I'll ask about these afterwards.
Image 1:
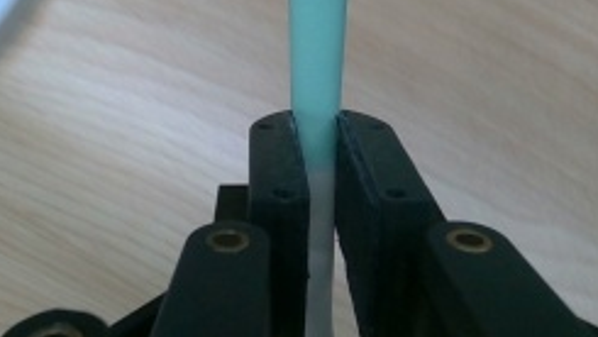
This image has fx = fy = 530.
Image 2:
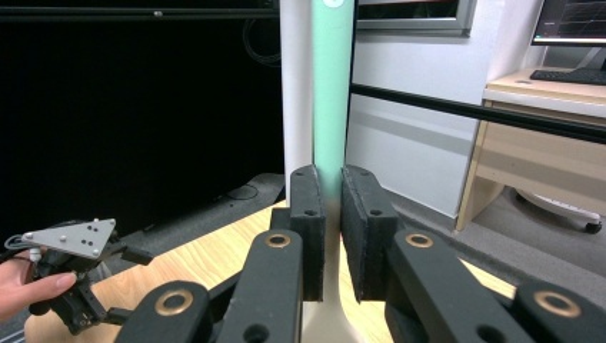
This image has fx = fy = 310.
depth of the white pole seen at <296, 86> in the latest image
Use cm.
Roughly 18.1 cm
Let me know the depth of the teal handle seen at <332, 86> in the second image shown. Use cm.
Roughly 8.7 cm
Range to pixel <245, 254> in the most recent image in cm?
Roughly 57.2 cm
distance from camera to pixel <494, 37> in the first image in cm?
Roughly 20.2 cm
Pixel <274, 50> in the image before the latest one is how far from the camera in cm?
Roughly 20.2 cm
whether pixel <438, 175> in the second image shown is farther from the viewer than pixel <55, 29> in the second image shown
Yep
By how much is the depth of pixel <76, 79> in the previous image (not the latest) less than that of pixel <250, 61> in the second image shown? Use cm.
141.0 cm
